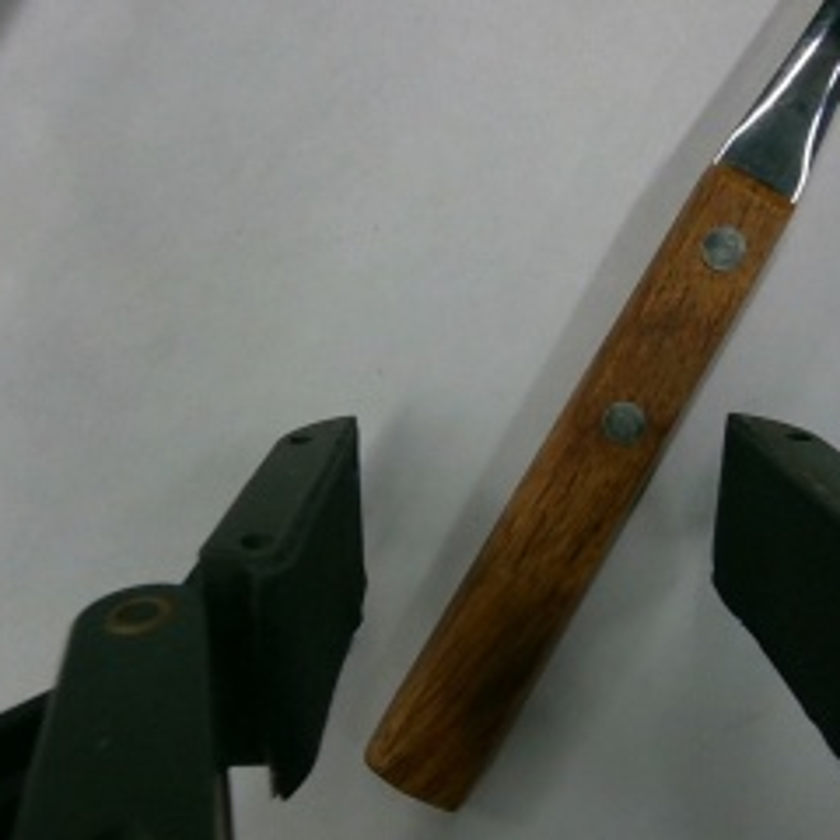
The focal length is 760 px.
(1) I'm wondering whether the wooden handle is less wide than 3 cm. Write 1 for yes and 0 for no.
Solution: 1
